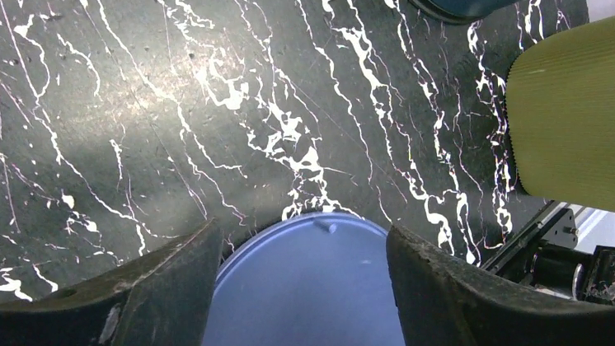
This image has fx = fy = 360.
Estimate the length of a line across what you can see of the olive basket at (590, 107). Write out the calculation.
Real size ≈ 20.2 cm
Opposite edges: (584, 25), (584, 205)
Size in the image = 205 - 25 = 180 px
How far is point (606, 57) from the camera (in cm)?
33.8
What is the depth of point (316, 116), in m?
0.31
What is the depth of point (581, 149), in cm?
37.4
